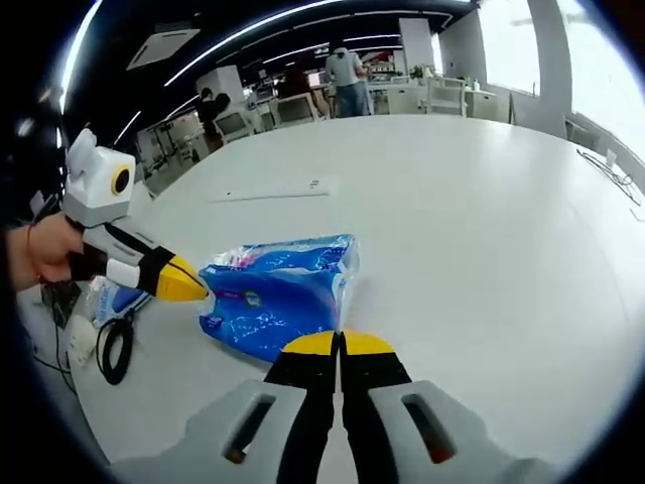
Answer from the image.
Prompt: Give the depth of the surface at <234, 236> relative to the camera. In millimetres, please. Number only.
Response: 289

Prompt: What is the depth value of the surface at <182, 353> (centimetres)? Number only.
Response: 15

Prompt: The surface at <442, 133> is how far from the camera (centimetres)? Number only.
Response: 48

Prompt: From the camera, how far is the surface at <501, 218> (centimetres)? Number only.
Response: 21

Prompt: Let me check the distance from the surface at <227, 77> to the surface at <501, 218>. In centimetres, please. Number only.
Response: 570

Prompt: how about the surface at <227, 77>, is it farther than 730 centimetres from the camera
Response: No

